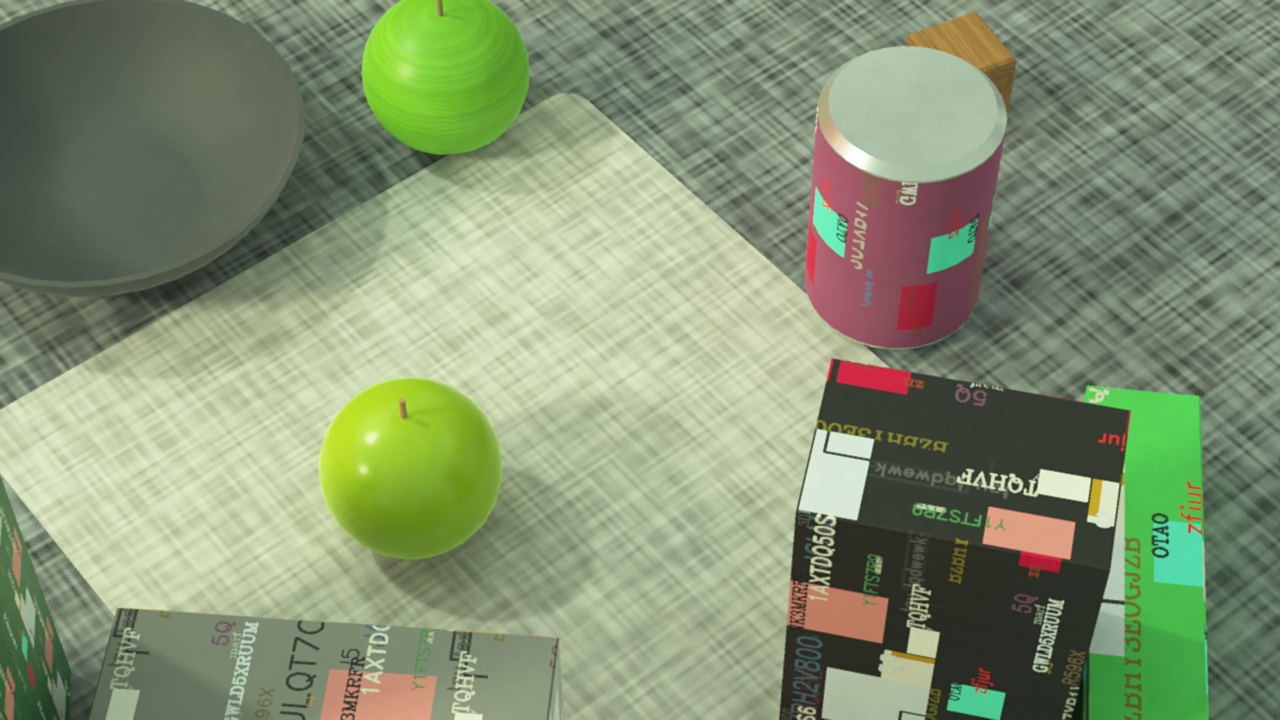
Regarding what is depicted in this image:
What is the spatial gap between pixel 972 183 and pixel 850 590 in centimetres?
20.8

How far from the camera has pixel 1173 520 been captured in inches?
35.31

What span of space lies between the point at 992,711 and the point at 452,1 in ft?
1.320

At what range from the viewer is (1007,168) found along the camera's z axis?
3.483ft

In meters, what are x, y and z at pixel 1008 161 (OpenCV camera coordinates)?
(0.164, -0.089, 1.064)

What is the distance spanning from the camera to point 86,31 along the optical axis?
1069 mm

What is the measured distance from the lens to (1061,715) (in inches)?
32.03

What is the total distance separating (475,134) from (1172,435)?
1.066 feet

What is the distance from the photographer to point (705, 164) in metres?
1.064

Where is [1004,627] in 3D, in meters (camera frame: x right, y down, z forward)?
(0.119, 0.088, 0.781)

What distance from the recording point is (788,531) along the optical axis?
938 mm

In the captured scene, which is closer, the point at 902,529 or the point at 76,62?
the point at 902,529

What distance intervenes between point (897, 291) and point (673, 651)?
6.90 inches

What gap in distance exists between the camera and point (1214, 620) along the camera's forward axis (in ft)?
2.993

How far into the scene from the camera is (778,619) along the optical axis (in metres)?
0.912

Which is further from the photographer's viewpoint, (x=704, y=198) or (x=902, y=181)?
(x=704, y=198)

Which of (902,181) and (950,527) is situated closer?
(950,527)

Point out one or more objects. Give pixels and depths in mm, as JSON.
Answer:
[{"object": "bowl", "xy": [136, 142], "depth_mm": 1067}]
